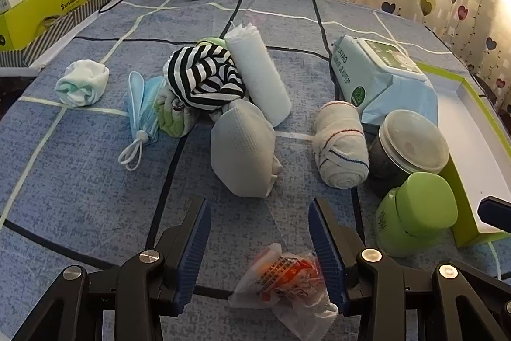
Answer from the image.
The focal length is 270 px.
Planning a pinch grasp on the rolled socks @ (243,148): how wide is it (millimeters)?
52
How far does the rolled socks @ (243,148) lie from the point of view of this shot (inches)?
7.9
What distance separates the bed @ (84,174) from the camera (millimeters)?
210
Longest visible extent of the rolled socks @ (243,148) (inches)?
3.1
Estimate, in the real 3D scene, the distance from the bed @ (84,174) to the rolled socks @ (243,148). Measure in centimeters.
15.2
